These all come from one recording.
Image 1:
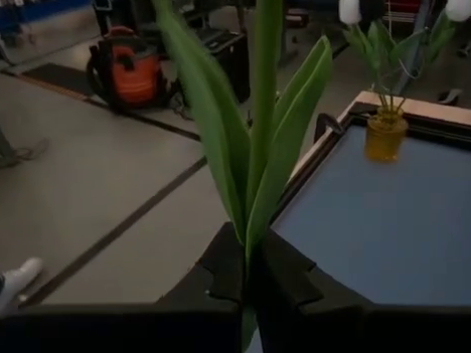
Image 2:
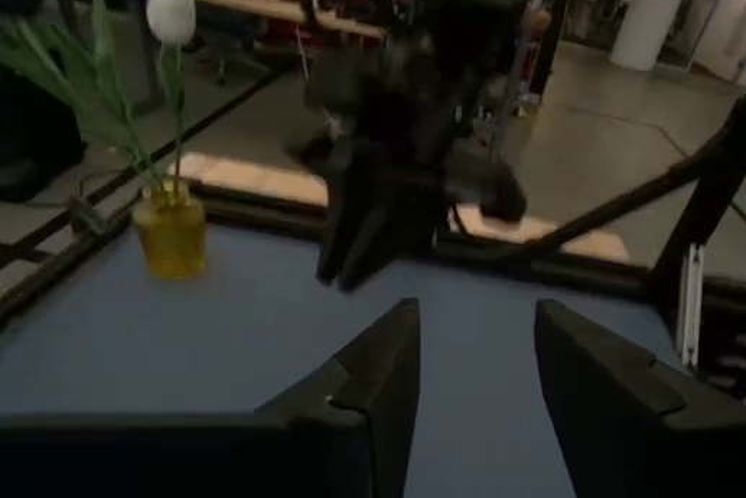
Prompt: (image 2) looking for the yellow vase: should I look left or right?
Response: left

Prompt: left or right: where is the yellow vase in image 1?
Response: right

